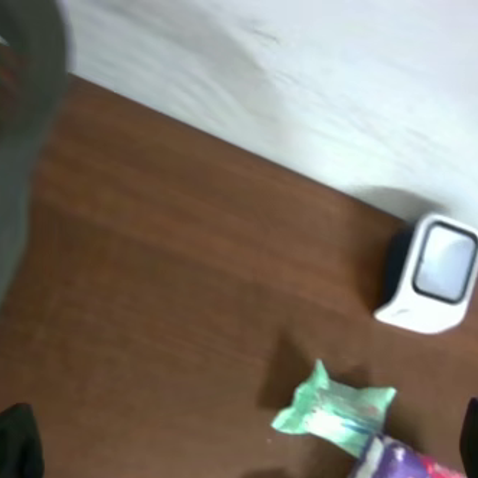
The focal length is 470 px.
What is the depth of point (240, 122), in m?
0.526
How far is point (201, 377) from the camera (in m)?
0.481
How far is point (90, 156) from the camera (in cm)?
50.5
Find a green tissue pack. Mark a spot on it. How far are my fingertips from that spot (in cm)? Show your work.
Where the fingertips would meet: at (249, 427), depth ≈ 9.5 cm
Green tissue pack: at (337, 412), depth ≈ 47.2 cm
Forward = object depth − fingertip depth = 47.2 − 9.5 = 37.7 cm
Right of the fingertips ≈ 8.5 cm
Down from the fingertips ≈ 11.9 cm
Straight-line distance = √(forward² + right² + down²) = √(37.7² + 8.5² + 11.9²) = 40.4 cm
